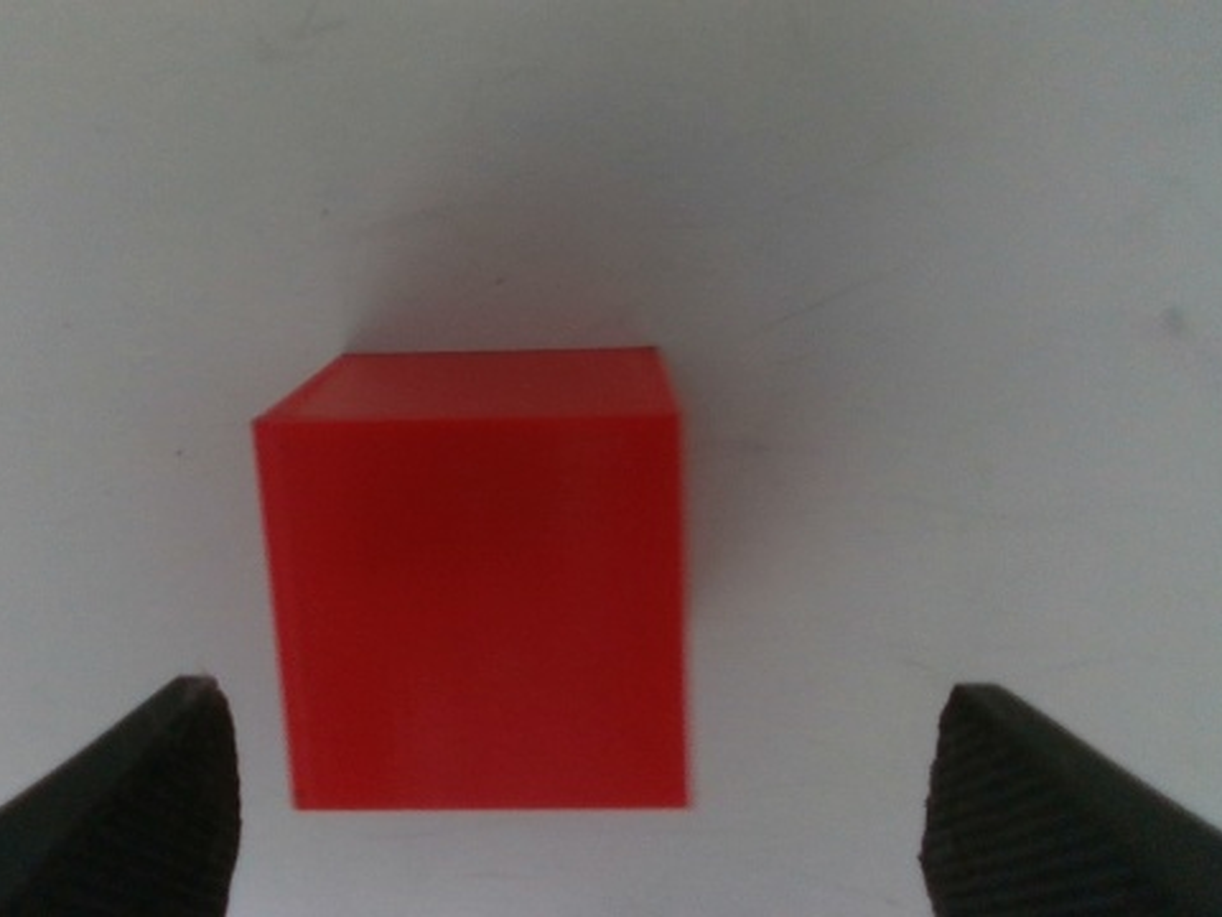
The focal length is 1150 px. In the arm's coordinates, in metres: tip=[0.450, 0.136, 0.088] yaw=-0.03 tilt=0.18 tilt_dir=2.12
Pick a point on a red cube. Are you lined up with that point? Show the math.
Red cube: at (477, 579)
Going straight down, the gripper lands at: (593, 672)
Gap right in the picture: about -0.014 m
Gap up in the picture: about 0.013 m
Picture right, in the arm's axes = (cos(yaw), sin(yaw)) = (cos(-0.03), sin(-0.03)) = (1.000, -0.030)
Picture up, in the arm's axes = (-sin(yaw), cos(yaw)) = (0.030, 1.000)
Move = gap right * picture right + gap up * picture up = -0.014 * (1.000, -0.030) + 0.013 * (0.030, 1.000) = (-0.014, 0.013) m
New position = tip + move = (0.450, 0.136) + (-0.014, 0.013) = (0.436, 0.149) m
Distance to move = sqrt((-0.014)^2 + 0.013^2) = 0.019 m
Lined up (within 0.02 m)? 0.019 < 0.02, so yes
